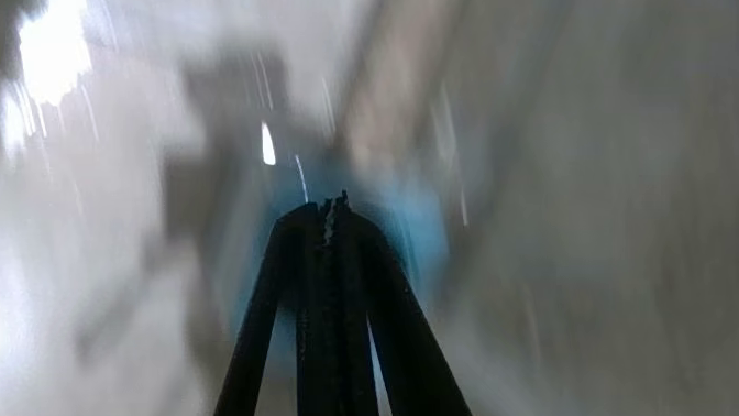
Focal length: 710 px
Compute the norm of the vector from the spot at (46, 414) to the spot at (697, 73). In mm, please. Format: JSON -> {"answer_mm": 572}
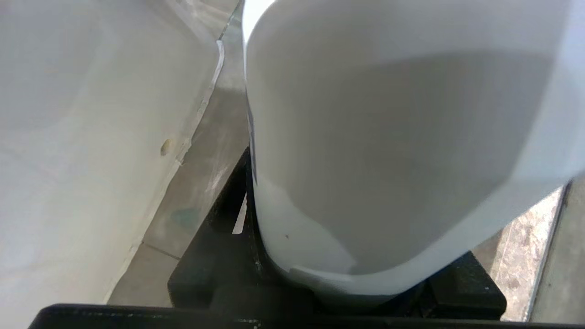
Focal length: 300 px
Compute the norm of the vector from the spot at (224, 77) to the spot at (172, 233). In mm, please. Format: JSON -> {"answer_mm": 174}
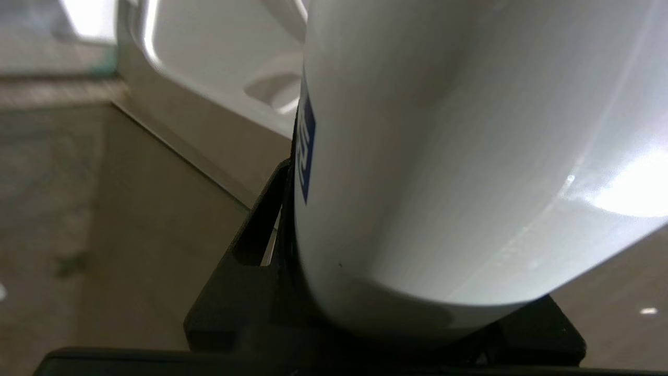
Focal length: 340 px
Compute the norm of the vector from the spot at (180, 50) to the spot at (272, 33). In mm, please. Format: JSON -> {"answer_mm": 89}
